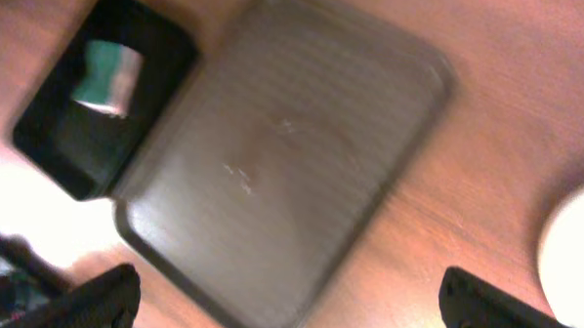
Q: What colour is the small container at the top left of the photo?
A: The small container is black.
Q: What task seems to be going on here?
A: It isn't clear, but it may be cleaning or washing up, as a sponge-like block sits beside a large tray or rack.
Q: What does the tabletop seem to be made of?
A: Reddish-brown wood
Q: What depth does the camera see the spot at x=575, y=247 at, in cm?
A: 32.5 cm
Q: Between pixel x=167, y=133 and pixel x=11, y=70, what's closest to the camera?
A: pixel x=167, y=133
